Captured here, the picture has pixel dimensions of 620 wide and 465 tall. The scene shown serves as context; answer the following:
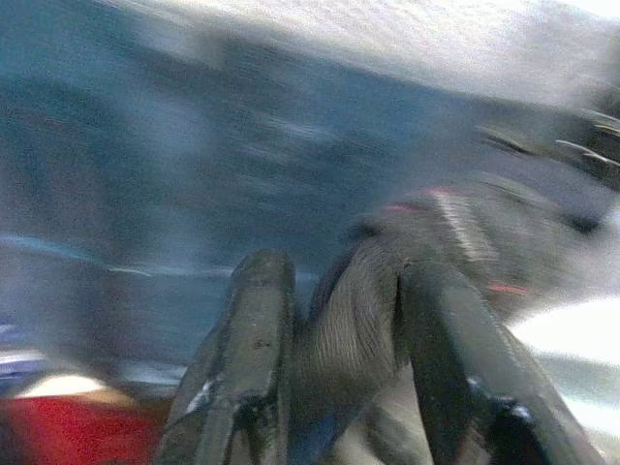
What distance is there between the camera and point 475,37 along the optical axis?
0.228m

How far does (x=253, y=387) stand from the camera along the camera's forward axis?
5.8cm

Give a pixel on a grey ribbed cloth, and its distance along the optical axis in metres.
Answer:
(353,319), 0.093 metres

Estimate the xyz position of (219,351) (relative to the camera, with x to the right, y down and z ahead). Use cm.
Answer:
(-1.5, 1.8, 6.1)

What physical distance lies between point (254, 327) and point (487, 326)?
0.128 feet

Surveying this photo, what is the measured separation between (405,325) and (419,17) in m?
0.188

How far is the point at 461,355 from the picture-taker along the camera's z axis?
0.204 feet

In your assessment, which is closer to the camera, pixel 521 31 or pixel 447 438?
pixel 447 438

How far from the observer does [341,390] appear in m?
0.092

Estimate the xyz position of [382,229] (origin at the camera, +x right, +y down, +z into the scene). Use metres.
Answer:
(0.018, -0.001, 0.104)

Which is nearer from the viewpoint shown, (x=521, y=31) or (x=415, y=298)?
(x=415, y=298)

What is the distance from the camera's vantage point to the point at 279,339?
6.5 centimetres

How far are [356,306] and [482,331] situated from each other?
0.033m

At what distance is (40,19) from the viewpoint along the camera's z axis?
175mm

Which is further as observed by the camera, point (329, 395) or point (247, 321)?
point (329, 395)

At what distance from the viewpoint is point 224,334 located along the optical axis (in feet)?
0.208

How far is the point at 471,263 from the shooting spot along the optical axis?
0.102 metres

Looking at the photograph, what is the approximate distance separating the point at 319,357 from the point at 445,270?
0.035 meters
